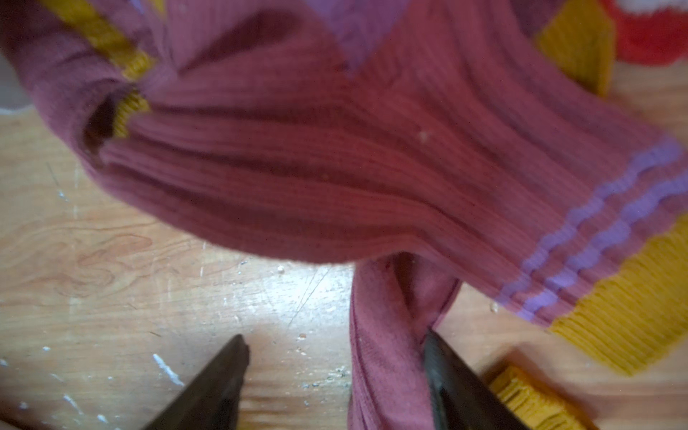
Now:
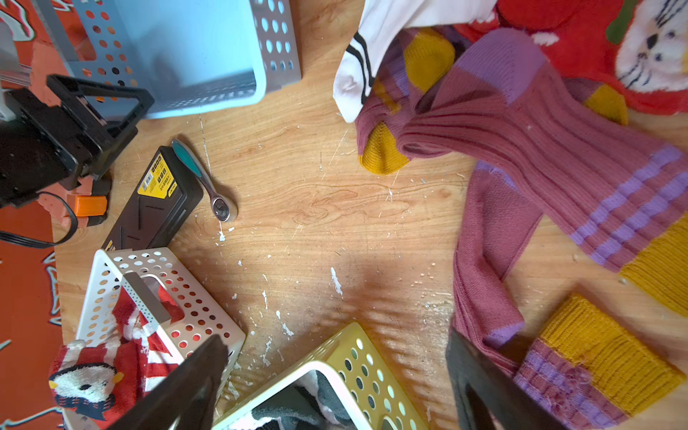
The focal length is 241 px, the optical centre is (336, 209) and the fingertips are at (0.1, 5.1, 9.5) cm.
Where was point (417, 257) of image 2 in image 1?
[277, 328]
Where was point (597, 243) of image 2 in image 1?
[526, 297]
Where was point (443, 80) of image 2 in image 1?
out of view
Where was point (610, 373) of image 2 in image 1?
out of view
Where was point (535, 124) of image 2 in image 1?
[441, 121]
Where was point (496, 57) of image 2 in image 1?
out of view
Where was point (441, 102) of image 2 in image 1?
[185, 53]
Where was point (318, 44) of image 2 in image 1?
out of view
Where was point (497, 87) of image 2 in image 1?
[308, 3]
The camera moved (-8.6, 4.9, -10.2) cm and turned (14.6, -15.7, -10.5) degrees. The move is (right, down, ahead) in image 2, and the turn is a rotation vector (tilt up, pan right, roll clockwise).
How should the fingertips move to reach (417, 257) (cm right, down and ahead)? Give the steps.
In image 1: (277, 328)
Lens distortion: small
With the camera's turn undone = (277, 328) rotated by (-14.6, 15.7, 10.5) degrees = (311, 400)
Disparity in y = 400 − 257 = 143 px
Pixels from centre = 400 − 209 = 191 px
Depth = (focal length × move down − pixels from centre × move ahead) ÷ disparity = (241 × 4.9 − 191 × (-10.2)) ÷ 143 = (1180.9 − (-1948.2)) ÷ 143 = 3129.1 ÷ 143 = 21.9 cm
Right of the camera ≈ 7.4 cm
Down from the camera ≈ 4.1 cm
Offset = (right, down, depth) − fingertips = (7.4, 4.1, 21.9) − (0.1, 5.1, 9.5) = (7.3, -1.0, 12.4) cm
If I closed now, would that point be between the fingertips? no
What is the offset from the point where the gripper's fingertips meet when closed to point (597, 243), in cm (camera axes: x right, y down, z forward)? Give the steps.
In image 1: (526, 297)
Lens distortion: small
With the camera's turn undone = (526, 297) rotated by (-14.6, 15.7, 10.5) degrees = (689, 493)
Disparity in y = 493 − 243 = 250 px
Pixels from centre = 493 − 209 = 284 px
Depth = (focal length × move down − pixels from centre × move ahead) ÷ disparity = (241 × 4.9 − 284 × (-10.2)) ÷ 250 = (1180.9 − (-2896.8)) ÷ 250 = 4077.7 ÷ 250 = 16.3 cm
Right of the camera ≈ 17.7 cm
Down from the camera ≈ 2.1 cm
Offset = (right, down, depth) − fingertips = (17.7, 2.1, 16.3) − (0.1, 5.1, 9.5) = (17.6, -3.0, 6.8) cm
If I closed now, would that point be between the fingertips? no
